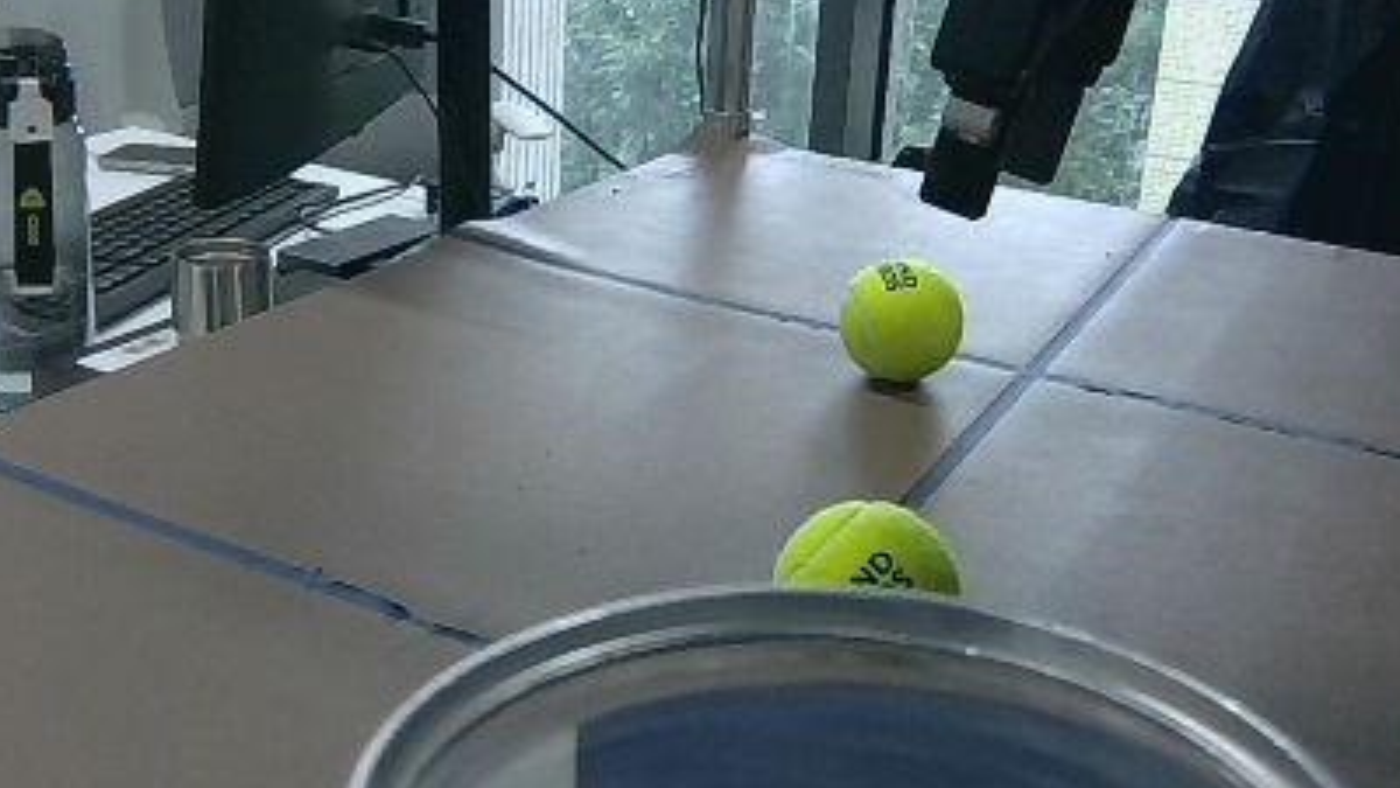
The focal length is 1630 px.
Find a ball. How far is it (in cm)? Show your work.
Pixel: (873, 544)
Edge pixels: (787, 539), (951, 550)
Size in pixels = sqrt((951 - 787)**2 + (550 - 539)**2) = 164 px
Actual size ~ 5.9 cm
Distance = focal length * actual size / size in pixels = 1630 * 5.9 / 164 = 58.6 cm
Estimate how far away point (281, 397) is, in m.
0.815
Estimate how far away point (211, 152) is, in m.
0.988
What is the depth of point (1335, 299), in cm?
109.0
